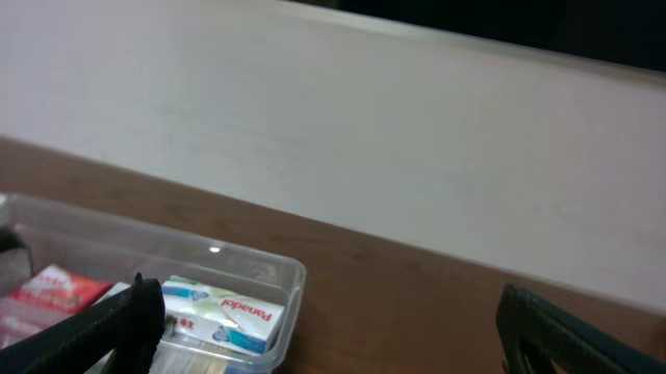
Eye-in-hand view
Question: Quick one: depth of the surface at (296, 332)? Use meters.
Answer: 0.376 m.

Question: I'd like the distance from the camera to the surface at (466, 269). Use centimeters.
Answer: 59.2 cm.

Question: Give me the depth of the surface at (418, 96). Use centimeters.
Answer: 55.9 cm.

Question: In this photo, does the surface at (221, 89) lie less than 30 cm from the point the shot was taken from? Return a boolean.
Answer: False

